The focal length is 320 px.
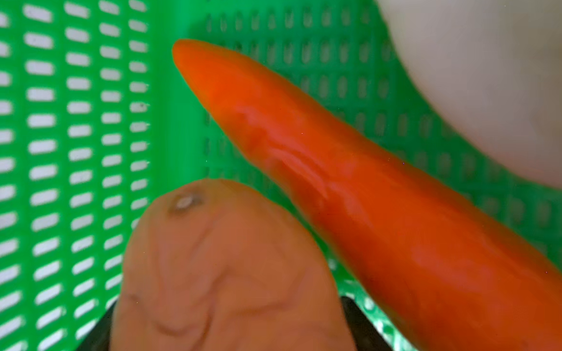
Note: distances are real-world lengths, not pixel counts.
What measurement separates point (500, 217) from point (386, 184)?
5.0cm

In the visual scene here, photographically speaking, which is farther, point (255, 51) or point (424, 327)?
point (255, 51)

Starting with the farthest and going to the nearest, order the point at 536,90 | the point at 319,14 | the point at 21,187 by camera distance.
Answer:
the point at 319,14, the point at 21,187, the point at 536,90

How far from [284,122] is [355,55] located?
0.128ft

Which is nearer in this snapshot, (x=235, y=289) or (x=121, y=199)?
(x=235, y=289)

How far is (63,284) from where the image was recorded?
99 mm

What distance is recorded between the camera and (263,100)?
0.325 feet

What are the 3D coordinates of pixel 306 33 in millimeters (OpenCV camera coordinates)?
(9, -49, 115)

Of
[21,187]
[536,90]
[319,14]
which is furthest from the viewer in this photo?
[319,14]

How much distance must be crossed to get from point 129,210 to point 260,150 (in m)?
0.059

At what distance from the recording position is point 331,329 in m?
0.078

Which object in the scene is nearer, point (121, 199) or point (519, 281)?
point (519, 281)

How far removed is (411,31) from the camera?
2.71 inches

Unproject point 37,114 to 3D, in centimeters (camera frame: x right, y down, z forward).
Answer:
(-7.0, -1.6, 8.2)

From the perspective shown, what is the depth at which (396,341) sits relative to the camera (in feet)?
0.272

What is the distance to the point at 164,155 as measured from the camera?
130 millimetres

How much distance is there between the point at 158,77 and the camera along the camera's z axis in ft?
0.396

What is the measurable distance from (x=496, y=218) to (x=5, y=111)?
0.490 feet

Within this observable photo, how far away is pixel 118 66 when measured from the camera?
0.104 metres

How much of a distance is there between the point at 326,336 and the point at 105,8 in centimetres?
11.0

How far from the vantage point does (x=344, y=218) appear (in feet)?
0.304

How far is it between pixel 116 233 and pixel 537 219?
5.46 inches

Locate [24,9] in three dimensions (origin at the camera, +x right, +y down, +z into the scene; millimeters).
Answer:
(-69, -42, 74)
